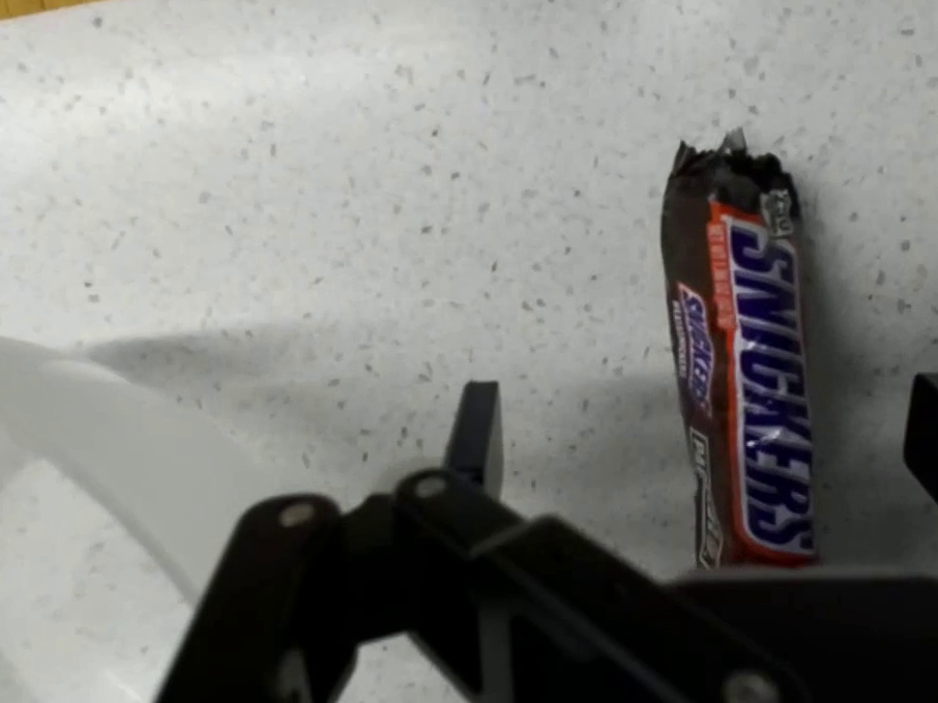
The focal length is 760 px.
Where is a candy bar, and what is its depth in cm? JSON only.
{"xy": [758, 352], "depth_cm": 16.5}
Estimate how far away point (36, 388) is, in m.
0.139
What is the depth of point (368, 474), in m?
0.215
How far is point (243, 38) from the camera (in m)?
0.199
